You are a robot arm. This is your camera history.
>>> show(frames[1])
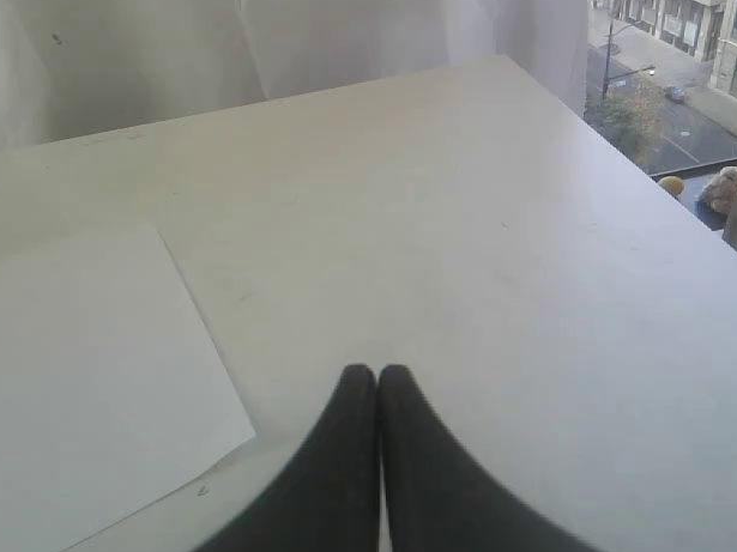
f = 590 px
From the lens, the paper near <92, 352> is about 14.8 inches away.
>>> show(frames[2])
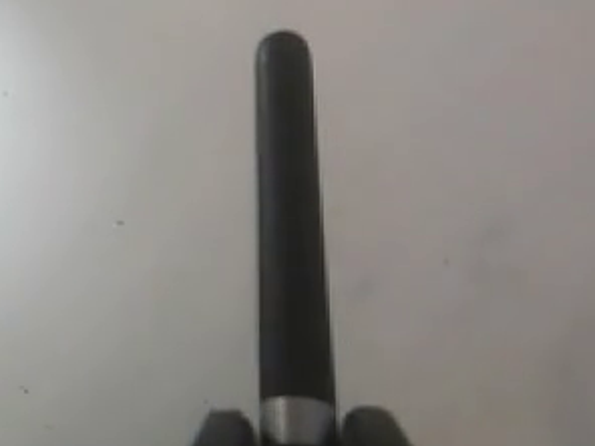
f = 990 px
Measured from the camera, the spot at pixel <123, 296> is 9.0 inches away.
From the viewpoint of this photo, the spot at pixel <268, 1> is 10.1 inches away.
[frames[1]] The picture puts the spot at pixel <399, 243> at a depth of 16.6 inches.
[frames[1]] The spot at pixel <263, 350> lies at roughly 14.0 inches from the camera.
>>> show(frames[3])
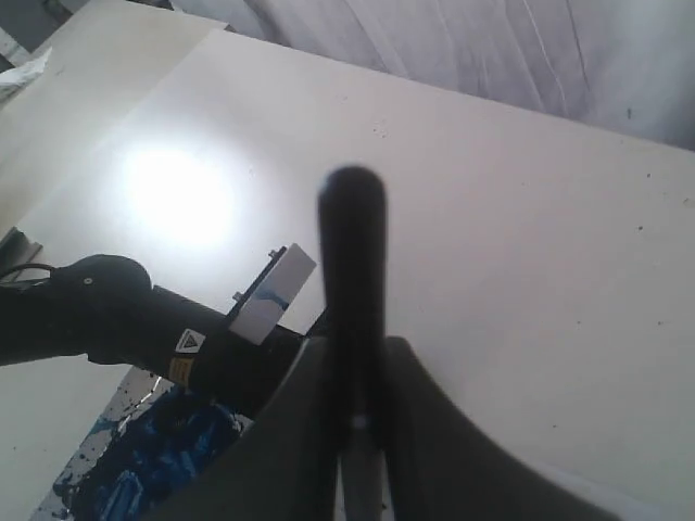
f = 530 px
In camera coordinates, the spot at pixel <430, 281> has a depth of 17.4 inches.
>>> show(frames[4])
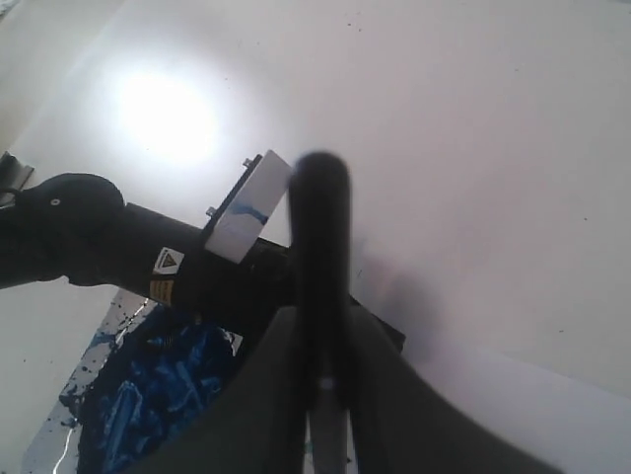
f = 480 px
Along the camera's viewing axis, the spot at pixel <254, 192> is 10.8 inches out.
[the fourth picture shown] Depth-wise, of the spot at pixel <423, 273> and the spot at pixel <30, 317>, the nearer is the spot at pixel <423, 273>.
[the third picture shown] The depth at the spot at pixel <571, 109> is 25.1 inches.
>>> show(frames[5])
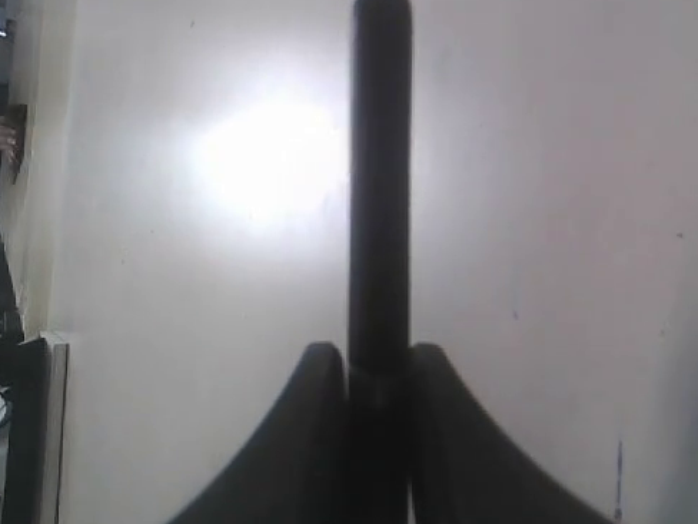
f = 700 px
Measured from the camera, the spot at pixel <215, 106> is 14.4 inches away.
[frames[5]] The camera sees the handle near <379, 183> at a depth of 3.7 inches.
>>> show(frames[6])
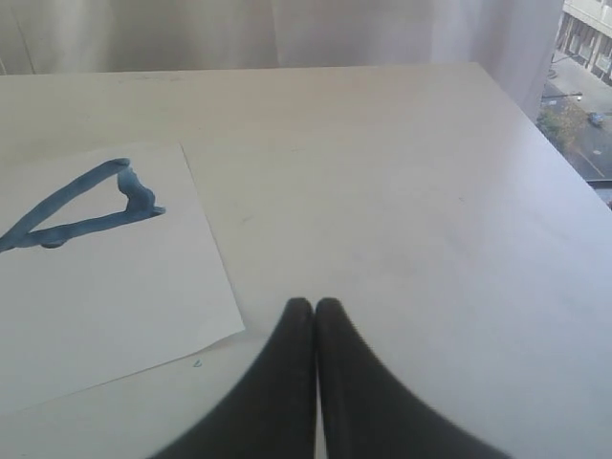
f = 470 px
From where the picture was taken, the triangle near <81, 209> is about 16.4 inches away.
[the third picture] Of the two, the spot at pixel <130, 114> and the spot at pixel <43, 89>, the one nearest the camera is the spot at pixel <130, 114>.
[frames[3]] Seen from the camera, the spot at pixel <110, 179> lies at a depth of 37.9 inches.
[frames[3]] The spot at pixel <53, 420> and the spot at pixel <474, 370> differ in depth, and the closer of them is the spot at pixel <474, 370>.
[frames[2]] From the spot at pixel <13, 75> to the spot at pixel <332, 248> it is 5.3 inches.
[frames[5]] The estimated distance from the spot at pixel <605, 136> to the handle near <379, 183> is 2.6 inches.
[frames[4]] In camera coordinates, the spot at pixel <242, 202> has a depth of 10.4 inches.
